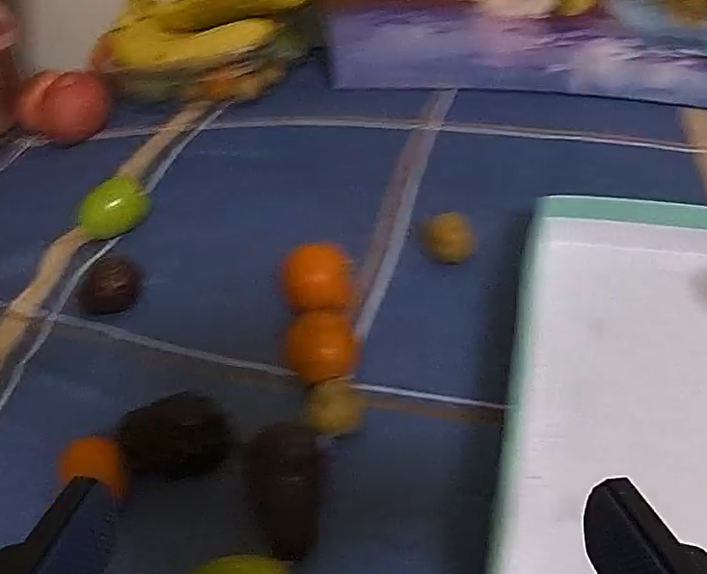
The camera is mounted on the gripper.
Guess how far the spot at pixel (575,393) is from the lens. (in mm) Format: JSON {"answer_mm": 247}
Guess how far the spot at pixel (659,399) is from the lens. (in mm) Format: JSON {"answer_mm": 235}
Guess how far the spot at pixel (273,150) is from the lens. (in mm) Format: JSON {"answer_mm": 436}
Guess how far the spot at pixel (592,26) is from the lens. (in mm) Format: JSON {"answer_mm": 400}
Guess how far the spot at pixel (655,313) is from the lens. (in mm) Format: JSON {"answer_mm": 267}
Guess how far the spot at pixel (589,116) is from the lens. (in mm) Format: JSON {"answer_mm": 410}
